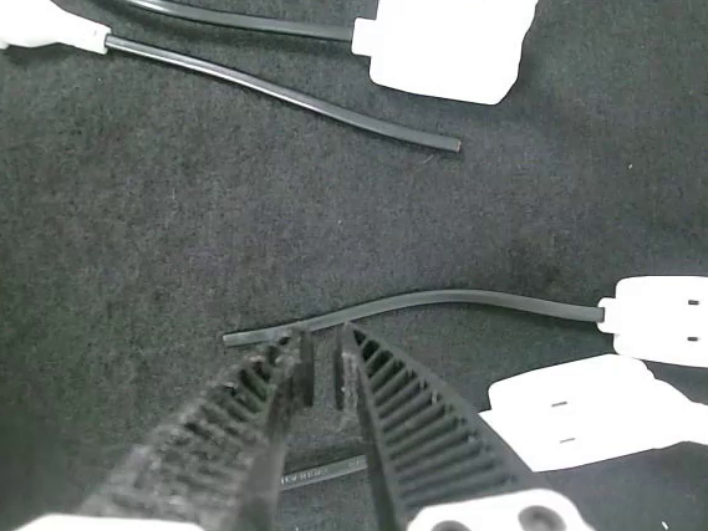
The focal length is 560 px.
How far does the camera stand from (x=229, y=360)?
0.196m

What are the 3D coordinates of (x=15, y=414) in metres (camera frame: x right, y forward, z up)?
(-0.116, 0.195, -0.051)

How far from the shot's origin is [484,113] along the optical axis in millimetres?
202

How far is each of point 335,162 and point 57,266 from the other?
10.4cm

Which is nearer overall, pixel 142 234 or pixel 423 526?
pixel 423 526

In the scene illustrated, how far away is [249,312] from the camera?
0.646 feet

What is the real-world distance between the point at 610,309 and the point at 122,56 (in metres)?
0.192

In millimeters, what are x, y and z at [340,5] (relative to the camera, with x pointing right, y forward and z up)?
(-5, 206, 94)

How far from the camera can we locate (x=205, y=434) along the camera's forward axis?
9.5 cm

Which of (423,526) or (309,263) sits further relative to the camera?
(309,263)

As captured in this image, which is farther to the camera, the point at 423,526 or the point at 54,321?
the point at 54,321

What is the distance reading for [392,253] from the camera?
0.651 ft

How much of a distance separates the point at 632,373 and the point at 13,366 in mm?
208

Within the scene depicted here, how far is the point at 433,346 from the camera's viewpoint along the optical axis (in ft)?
0.642

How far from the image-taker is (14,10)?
193 millimetres

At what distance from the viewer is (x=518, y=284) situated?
19.7cm

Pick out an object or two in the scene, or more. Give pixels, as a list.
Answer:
- thin black cable (411, 300)

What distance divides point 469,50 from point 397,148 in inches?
1.56
